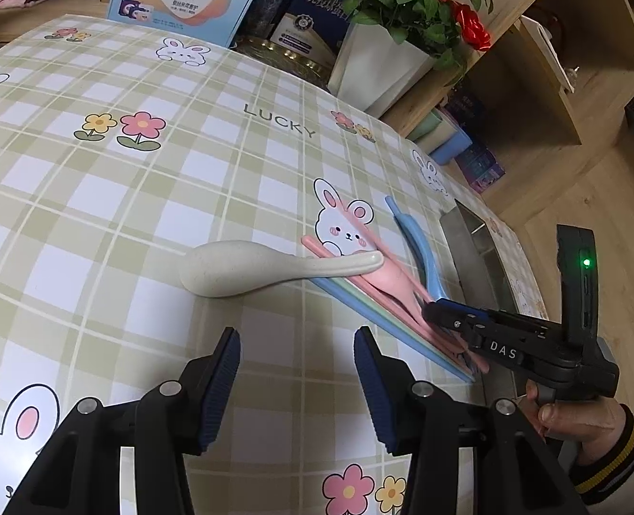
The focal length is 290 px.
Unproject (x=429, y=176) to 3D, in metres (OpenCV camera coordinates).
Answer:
(0.207, -0.147, 0.496)

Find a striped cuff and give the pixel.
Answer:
(614,463)

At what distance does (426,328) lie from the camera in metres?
0.254

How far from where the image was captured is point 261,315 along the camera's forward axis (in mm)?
178

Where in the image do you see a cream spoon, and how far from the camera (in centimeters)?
[240,272], 17.4 centimeters

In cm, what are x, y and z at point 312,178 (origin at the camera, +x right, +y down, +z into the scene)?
(-0.4, -7.8, 28.4)

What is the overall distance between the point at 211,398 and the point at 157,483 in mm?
36

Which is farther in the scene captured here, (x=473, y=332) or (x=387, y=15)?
(x=387, y=15)

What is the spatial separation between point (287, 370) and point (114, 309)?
107mm

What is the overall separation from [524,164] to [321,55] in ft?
2.045

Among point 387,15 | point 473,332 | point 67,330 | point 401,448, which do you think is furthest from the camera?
point 387,15

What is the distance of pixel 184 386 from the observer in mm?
78

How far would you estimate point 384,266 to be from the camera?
0.247m

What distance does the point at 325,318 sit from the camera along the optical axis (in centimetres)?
20.4

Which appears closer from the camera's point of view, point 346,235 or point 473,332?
point 473,332

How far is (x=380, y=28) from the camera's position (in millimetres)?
350

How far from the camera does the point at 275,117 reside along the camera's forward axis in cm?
31.3

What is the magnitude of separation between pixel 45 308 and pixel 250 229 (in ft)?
0.490

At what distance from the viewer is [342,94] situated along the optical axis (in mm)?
486
